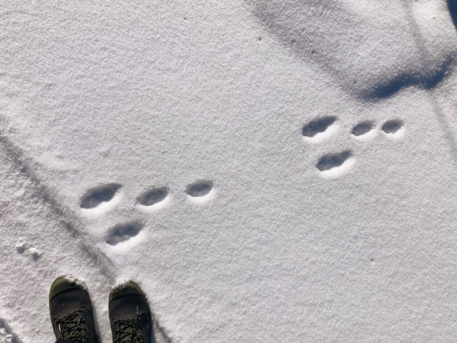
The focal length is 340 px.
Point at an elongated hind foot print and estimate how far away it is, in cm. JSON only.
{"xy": [335, 164], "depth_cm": 92.5}
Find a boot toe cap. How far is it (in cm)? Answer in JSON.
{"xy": [65, 285], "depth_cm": 86.1}
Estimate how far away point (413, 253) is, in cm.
90.6
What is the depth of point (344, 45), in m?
0.939
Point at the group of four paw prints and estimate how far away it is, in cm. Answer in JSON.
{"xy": [143, 197], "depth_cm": 89.3}
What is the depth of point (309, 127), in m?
0.928
